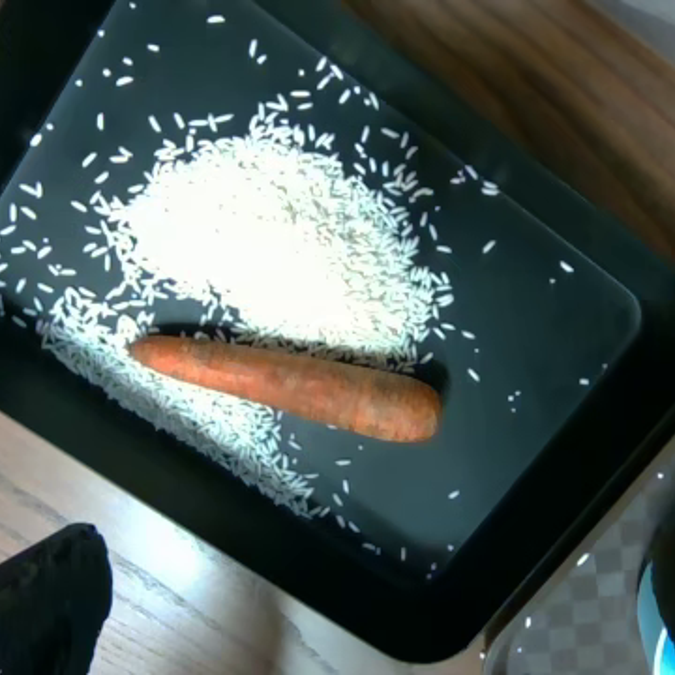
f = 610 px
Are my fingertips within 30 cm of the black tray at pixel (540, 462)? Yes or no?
Yes
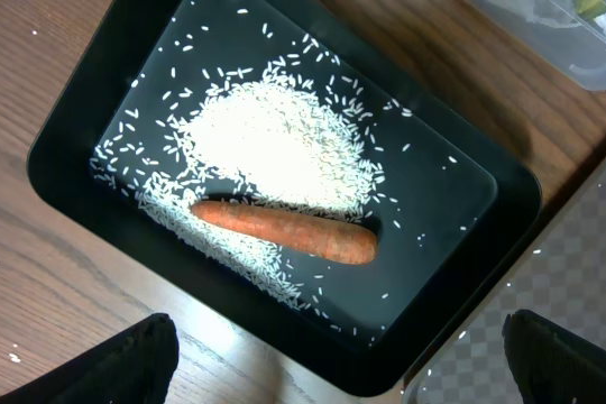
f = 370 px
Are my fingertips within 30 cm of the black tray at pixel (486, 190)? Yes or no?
Yes
